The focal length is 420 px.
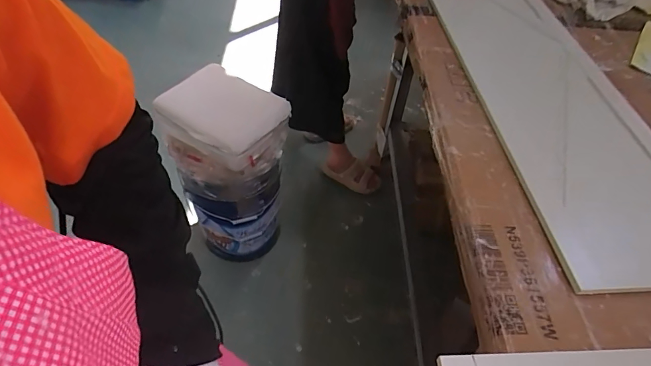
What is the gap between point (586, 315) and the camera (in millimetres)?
511

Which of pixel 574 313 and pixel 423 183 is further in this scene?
pixel 423 183

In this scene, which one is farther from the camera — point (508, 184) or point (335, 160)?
point (335, 160)

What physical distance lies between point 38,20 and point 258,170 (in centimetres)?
82.8

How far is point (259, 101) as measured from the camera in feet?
3.397

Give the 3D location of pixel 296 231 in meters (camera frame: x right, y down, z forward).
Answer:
(-0.100, 0.167, 1.447)

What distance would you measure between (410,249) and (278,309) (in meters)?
0.449

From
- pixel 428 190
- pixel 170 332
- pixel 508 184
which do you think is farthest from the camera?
pixel 428 190

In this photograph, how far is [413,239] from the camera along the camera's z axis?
4.185 feet

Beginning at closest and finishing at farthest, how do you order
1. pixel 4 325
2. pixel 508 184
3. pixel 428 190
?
1. pixel 4 325
2. pixel 508 184
3. pixel 428 190

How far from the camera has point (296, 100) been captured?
139.2 cm

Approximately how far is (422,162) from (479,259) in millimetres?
720

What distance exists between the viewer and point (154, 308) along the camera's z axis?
0.910 feet

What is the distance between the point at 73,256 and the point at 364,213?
4.372 ft

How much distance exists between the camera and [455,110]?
0.732 meters

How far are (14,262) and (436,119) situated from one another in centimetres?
67.2

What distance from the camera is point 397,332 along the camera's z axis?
121.9cm

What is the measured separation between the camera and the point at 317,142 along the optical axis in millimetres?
1506

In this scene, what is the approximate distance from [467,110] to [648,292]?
37.5 centimetres

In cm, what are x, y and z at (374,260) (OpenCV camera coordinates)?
(16.4, 25.9, 138.4)

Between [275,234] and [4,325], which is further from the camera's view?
[275,234]

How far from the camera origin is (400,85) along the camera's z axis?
1.284m

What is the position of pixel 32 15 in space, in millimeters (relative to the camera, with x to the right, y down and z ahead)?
(-149, -85, 212)
